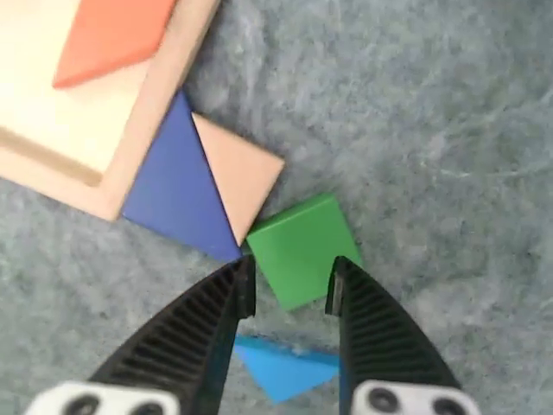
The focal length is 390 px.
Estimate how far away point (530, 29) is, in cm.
13.6
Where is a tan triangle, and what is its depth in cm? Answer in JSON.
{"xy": [238, 176], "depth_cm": 13.6}
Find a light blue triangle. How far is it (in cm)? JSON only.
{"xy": [282, 367], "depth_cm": 15.7}
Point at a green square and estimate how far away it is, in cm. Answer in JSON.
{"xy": [303, 247], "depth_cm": 14.5}
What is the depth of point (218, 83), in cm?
13.4
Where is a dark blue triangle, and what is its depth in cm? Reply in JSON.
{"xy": [180, 185], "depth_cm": 13.5}
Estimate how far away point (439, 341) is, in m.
0.17
